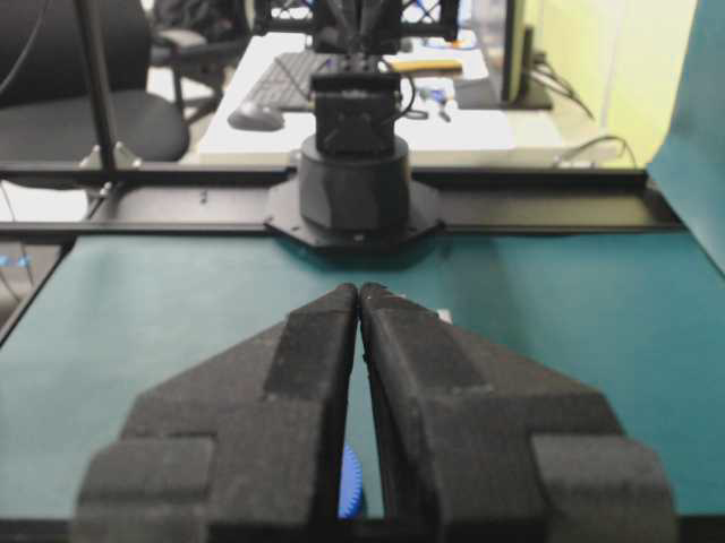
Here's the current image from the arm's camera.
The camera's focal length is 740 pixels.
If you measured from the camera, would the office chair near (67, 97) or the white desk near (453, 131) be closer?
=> The white desk is closer to the camera.
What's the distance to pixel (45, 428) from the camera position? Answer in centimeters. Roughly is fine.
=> It's 51 centimeters away.
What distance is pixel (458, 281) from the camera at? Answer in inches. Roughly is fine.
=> About 28 inches from the camera.
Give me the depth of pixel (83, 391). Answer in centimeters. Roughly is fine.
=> Estimated at 55 centimeters.
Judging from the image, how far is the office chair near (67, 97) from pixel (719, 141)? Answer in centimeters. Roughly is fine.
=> approx 170 centimeters
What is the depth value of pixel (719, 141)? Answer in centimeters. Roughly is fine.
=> The depth is 70 centimeters.
